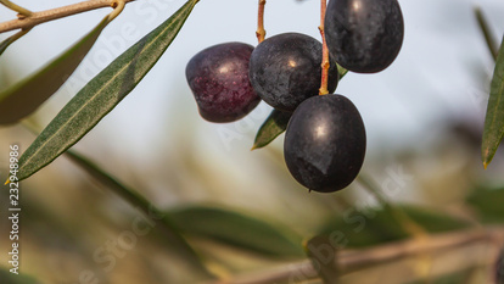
How broad is the olive fruit at column 325, row 143 in millimetres? A rough figure will do. -> 17
What's the range from the camera to the olive fruit at column 325, row 143 in millimetres? A rough figure will do. -> 204
